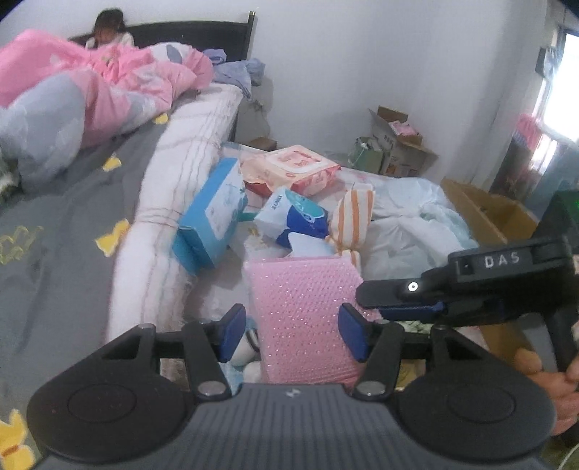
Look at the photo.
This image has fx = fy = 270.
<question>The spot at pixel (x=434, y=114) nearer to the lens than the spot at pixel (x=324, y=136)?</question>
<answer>yes</answer>
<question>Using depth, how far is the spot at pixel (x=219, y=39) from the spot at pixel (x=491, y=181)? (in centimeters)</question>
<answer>Just about 201 cm.</answer>
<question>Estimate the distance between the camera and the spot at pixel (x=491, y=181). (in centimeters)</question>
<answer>Approximately 141 cm.</answer>
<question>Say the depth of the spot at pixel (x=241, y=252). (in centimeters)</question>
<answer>It's 33 cm away.</answer>
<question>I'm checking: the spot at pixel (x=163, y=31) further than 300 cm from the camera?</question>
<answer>no</answer>
